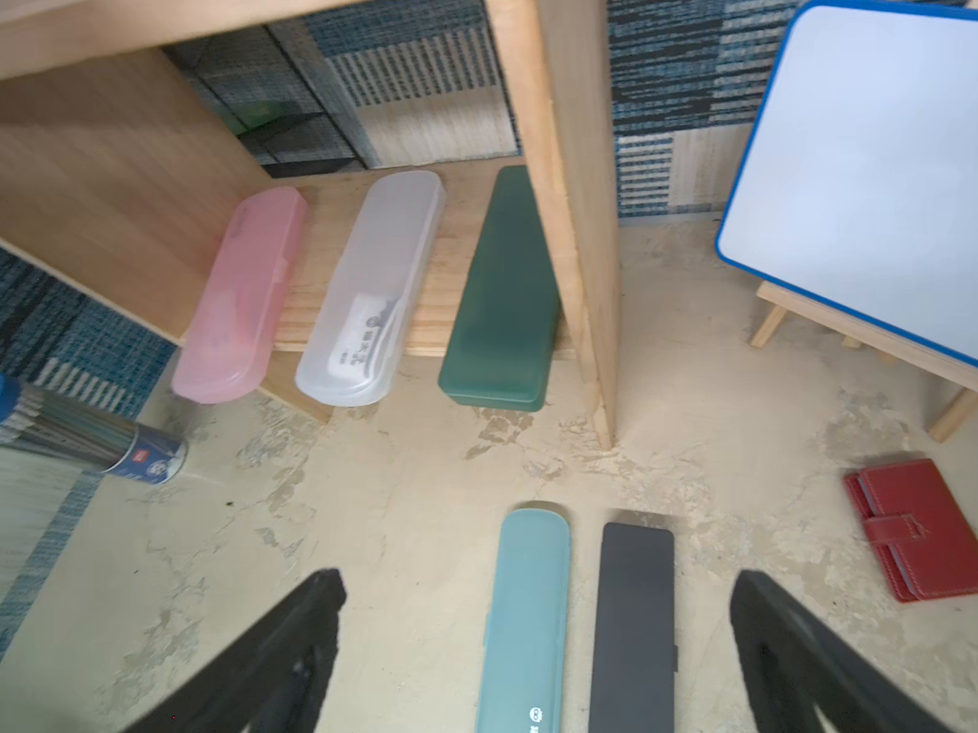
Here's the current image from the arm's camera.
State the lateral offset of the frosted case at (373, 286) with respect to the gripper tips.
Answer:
13.7 cm left.
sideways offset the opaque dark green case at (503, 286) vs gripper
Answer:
2.7 cm left.
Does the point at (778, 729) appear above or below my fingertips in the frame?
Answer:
Below.
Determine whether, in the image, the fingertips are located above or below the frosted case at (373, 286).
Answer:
Below.
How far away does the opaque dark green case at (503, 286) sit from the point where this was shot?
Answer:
Roughly 30.5 cm.
